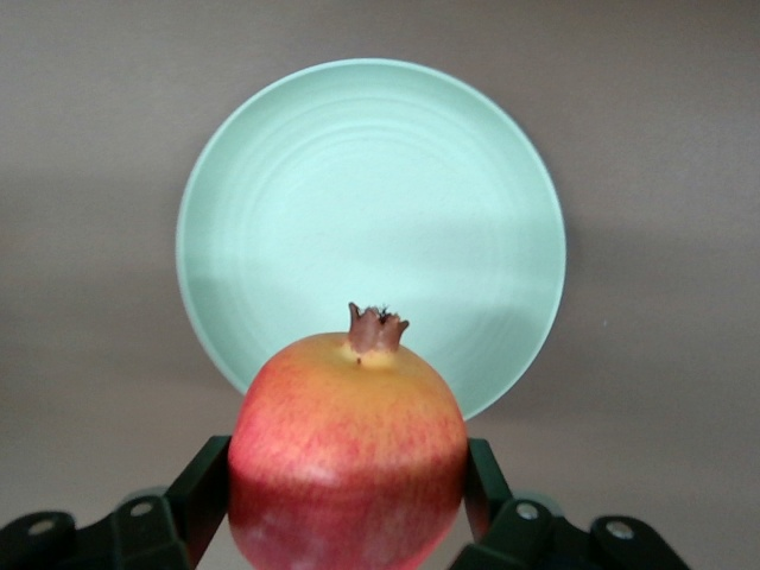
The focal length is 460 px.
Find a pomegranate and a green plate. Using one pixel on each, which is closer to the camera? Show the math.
Pomegranate: at (347, 456), depth ≈ 11.6 cm
Green plate: at (365, 183), depth ≈ 27.9 cm
Compare the depths: 11.6 < 27.9
Answer: pomegranate
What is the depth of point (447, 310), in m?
0.295
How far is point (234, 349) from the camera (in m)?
0.297
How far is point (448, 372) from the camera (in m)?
0.301
